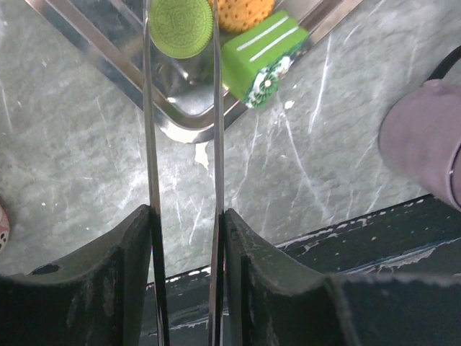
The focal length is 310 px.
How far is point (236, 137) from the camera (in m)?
0.273
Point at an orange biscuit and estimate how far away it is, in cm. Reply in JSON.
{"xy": [241, 14], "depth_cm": 22.4}
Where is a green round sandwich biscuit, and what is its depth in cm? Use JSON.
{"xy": [180, 17], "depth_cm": 15.3}
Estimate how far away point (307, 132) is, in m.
0.277
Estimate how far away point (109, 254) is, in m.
0.086
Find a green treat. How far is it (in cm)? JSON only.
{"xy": [258, 52], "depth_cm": 21.0}
